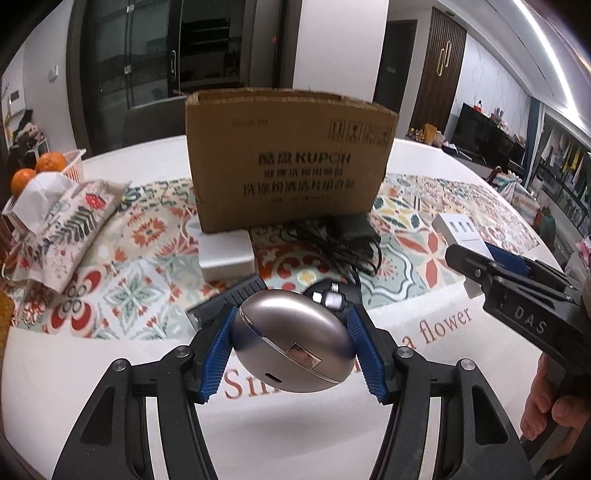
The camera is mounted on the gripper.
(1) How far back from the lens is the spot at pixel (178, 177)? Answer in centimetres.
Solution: Somewhere near 35.6 cm.
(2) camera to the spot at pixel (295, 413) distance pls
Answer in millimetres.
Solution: Maybe 136 mm.
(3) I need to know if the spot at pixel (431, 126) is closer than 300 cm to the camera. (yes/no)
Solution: Yes
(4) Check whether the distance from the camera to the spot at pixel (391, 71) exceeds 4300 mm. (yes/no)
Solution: No
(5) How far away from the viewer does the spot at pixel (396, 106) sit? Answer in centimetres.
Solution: 237.6 cm.
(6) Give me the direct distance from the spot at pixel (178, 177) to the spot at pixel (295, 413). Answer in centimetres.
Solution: Roughly 39.3 cm in a straight line.
